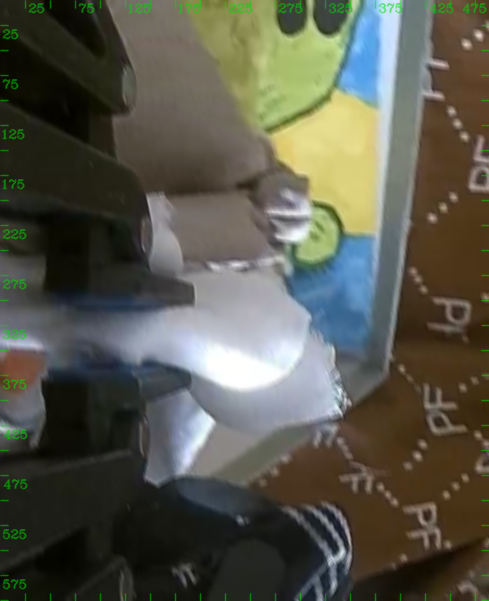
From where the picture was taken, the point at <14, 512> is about sixty-nine millimetres away.
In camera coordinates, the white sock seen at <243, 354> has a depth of one hundred fifty millimetres.
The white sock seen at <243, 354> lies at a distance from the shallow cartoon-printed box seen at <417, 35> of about two hundred eleven millimetres.
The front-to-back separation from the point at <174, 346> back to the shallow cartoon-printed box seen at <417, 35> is one hundred fifty-two millimetres.
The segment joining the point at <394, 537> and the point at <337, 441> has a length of one hundred six millimetres.
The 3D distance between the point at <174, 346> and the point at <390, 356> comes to two hundred sixty-seven millimetres.
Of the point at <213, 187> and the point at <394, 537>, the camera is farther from the point at <394, 537>.
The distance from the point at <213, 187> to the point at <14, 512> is one hundred forty-three millimetres.
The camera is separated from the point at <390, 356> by three hundred eighty-seven millimetres.
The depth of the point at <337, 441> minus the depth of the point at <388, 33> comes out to sixty-five millimetres.
